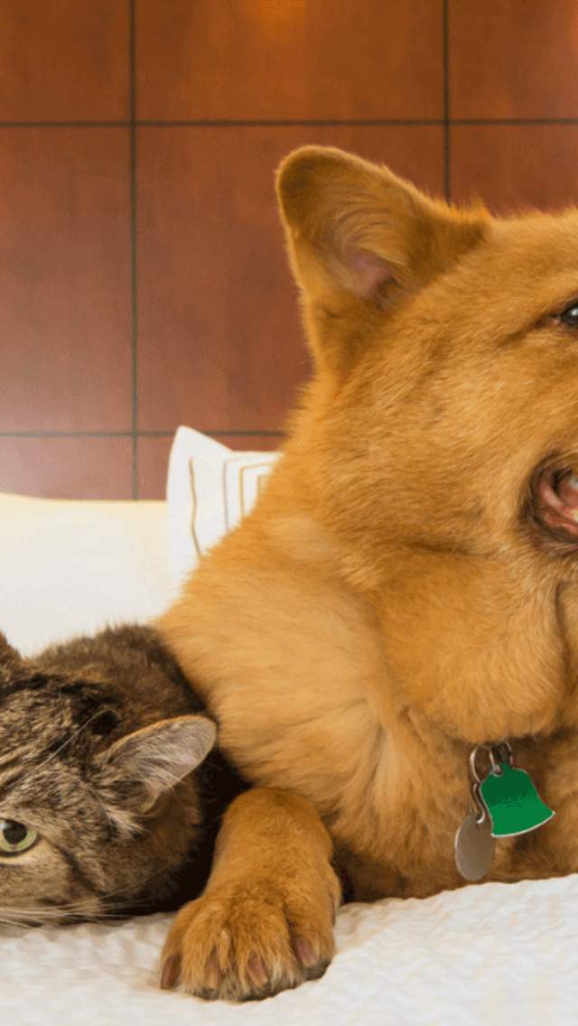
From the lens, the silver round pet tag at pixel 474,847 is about 75.9 cm away.
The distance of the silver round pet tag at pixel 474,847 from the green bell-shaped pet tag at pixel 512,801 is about 2.9 cm.
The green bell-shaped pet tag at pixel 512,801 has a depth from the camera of 76.7 cm.
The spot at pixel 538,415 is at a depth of 78.0 cm.
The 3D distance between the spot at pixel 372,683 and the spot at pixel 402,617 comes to 3.6 cm.
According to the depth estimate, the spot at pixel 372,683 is 80.3 cm from the camera.
